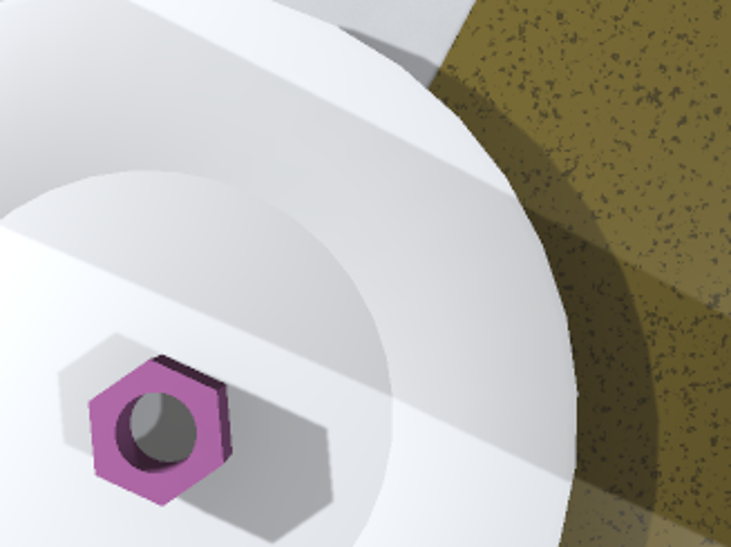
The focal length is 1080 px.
Question: What depth does the camera see the plate located at column 52, row 277 at? Answer in centimeters. Just the number.
Answer: 34.5

Question: Guess how far the nut located at column 126, row 452 is from the lens. Answer in centimeters. Just the number.
Answer: 33.0

Question: How far is it from the plate located at column 52, row 277 over to the nut located at column 126, row 452? Answer in centimeters. Just the number.
Answer: 6.1

Question: How far does point column 307, row 117 lie from the point of view of this shot? Answer in centimeters. Just the number.
Answer: 33.6

Question: please estimate depth for point column 481, row 458
Answer in centimeters. Just the number.
Answer: 33.6

Question: What depth does the camera see point column 437, row 387 at? Answer in centimeters. Just the number.
Answer: 33.9

Question: need distance point column 481, row 458 to point column 437, row 387
Answer in centimeters. Just the number.
Answer: 2.6

